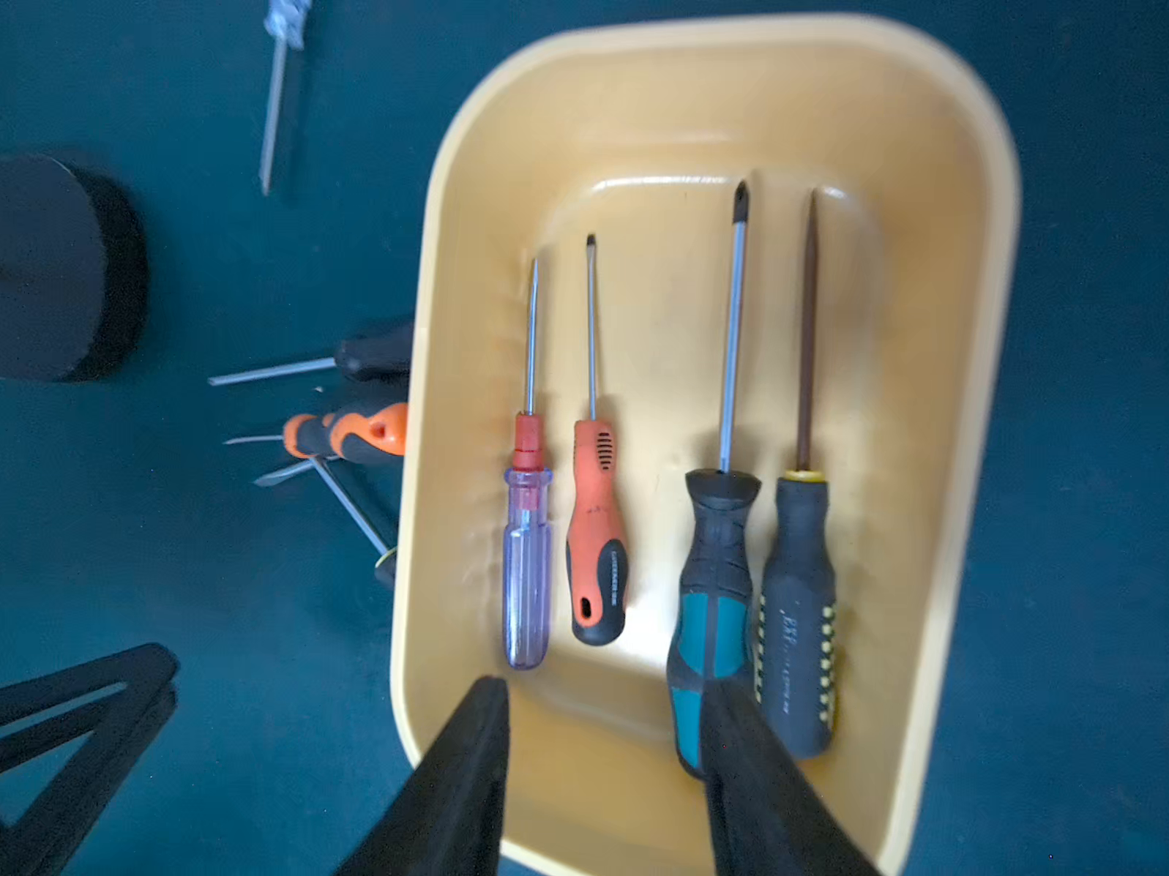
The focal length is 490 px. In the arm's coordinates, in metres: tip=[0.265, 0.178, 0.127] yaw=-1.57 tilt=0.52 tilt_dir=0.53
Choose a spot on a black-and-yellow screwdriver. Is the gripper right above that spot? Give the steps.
Black-and-yellow screwdriver: pixel (801, 590)
Where the gripper would land: (673, 554)
Error right in the image ≈ 0.047 m
Error up in the image ≈ -0.003 m
Image right, in the arm's axes = (cos(yaw), sin(yaw)) = (cos(-1.57), sin(-1.57)) = (0.001, -1.000)
Image up, in the arm's axes = (-sin(yaw), cos(yaw)) = (1.000, 0.001)
Move = error right × image right + error up × image up = 0.047 × (0.001, -1.000) + (-0.003) × (1.000, 0.001) = (-0.003, -0.047) m
New position = tip + move = (0.265, 0.178) + (-0.003, -0.047) = (0.262, 0.131) m
Distance to move = √((-0.003)² + (-0.047)²) = 0.047 m
Lined up (within 0.02 m)? 0.047 ≥ 0.02, so no
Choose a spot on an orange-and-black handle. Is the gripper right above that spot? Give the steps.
Orange-and-black handle: pixel (596, 544)
Where the gripper would land: (673, 554)
Error right in the image ≈ -0.029 m
Error up in the image ≈ 0.007 m
Image right, in the arm's axes = (cos(yaw), sin(yaw)) = (cos(-1.57), sin(-1.57)) = (0.001, -1.000)
Image up, in the arm's axes = (-sin(yaw), cos(yaw)) = (1.000, 0.001)
Move = error right × image right + error up × image up = -0.029 × (0.001, -1.000) + 0.007 × (1.000, 0.001) = (0.007, 0.029) m
New position = tip + move = (0.265, 0.178) + (0.007, 0.029) = (0.272, 0.207) m
Distance to move = √(0.007² + 0.029²) = 0.030 m
Lined up (within 0.02 m)? 0.030 ≥ 0.02, so no
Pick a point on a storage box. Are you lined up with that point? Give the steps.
Storage box: pixel (610, 135)
Where the gripper would land: (673, 554)
Error right in the image ≈ -0.023 m
Error up in the image ≈ 0.155 m
Image right, in the arm's axes = (cos(yaw), sin(yaw)) = (cos(-1.57), sin(-1.57)) = (0.001, -1.000)
Image up, in the arm's axes = (-sin(yaw), cos(yaw)) = (1.000, 0.001)
Move = error right × image right + error up × image up = -0.023 × (0.001, -1.000) + 0.155 × (1.000, 0.001) = (0.155, 0.023) m
New position = tip + move = (0.265, 0.178) + (0.155, 0.023) = (0.420, 0.201) m
Distance to move = √(0.155² + 0.023²) = 0.157 m
Lined up (within 0.02 m)? 0.157 ≥ 0.02, so no
